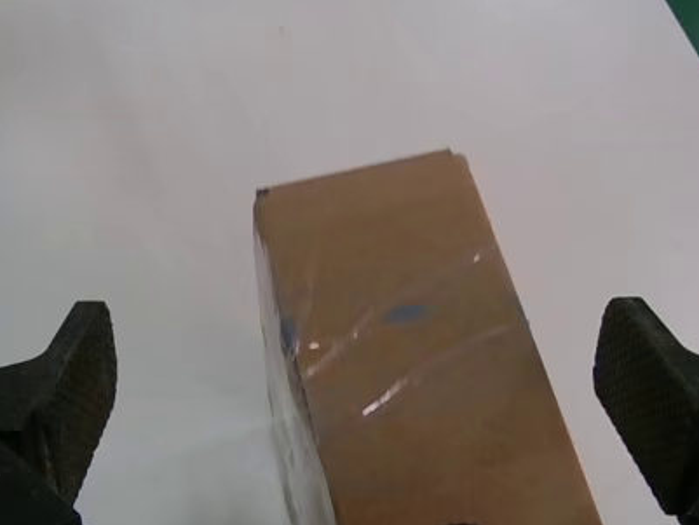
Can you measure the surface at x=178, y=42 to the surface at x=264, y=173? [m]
0.104 m.
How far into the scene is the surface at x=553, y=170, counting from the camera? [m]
0.447 m.
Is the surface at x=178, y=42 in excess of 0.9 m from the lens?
No.
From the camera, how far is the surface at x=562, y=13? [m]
0.487 m.
